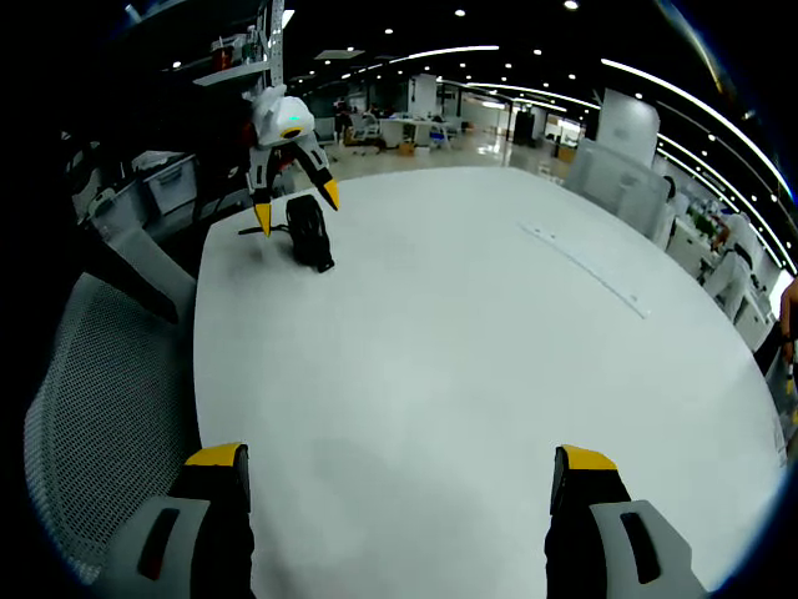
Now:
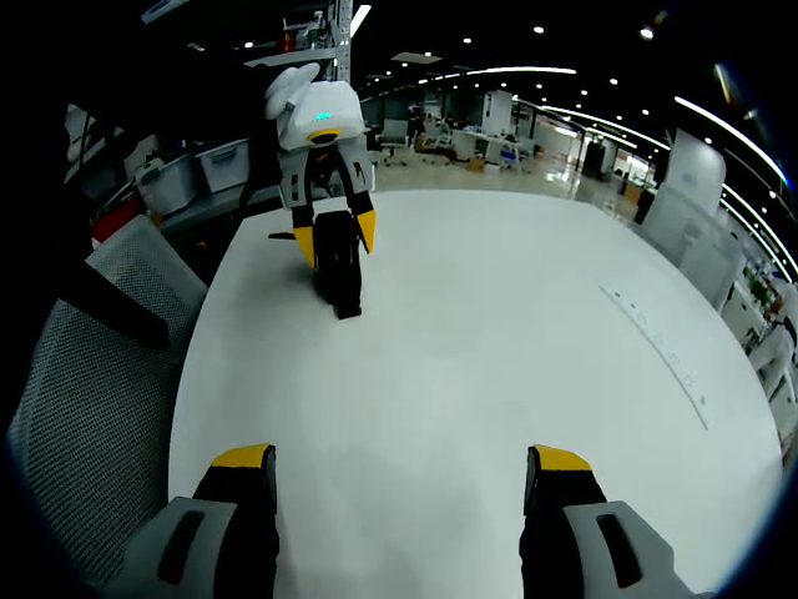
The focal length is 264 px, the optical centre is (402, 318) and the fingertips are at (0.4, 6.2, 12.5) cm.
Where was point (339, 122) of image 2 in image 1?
[303, 121]
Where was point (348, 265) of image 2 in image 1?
[317, 235]
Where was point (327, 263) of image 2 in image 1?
[303, 236]
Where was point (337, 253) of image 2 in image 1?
[309, 220]
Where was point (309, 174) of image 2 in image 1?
[271, 165]
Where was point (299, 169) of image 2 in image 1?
[264, 161]
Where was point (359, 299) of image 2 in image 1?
[331, 254]
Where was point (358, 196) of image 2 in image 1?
[320, 172]
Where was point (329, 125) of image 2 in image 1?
[297, 123]
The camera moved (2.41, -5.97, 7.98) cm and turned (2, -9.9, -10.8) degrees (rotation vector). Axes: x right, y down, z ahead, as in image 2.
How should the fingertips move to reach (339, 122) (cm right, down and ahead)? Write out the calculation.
Match in image 1: (303, 121)
Lens distortion: too large to triangulate
Estimated depth ≈ 17.2 cm
Right of the camera ≈ -5.2 cm
Down from the camera ≈ -16.4 cm
Offset = (right, down, depth) - fingertips = (-5.2, -16.4, 17.2) - (0.4, 6.2, 12.5) = (-5.6, -22.6, 4.7) cm
Between the fingers? no
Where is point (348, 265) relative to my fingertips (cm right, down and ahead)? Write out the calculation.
Match in image 1: (317, 235)
Lens distortion: too large to triangulate
Estimated depth ≈ 26.4 cm
Right of the camera ≈ -5.5 cm
Down from the camera ≈ -5.5 cm
Offset = (right, down, depth) - fingertips = (-5.5, -5.5, 26.4) - (0.4, 6.2, 12.5) = (-5.9, -11.7, 13.9) cm
Between the fingers? no
